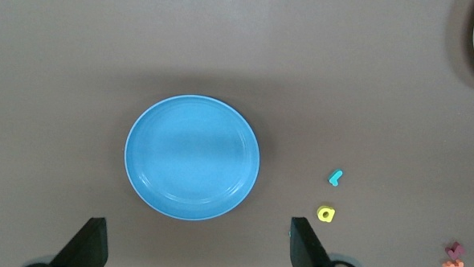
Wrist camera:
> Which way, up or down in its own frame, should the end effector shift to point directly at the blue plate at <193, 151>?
Down.
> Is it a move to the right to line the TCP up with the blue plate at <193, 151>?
No.
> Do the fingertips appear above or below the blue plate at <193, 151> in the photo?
Below.
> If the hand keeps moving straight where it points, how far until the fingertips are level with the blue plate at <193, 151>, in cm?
31.1 cm.
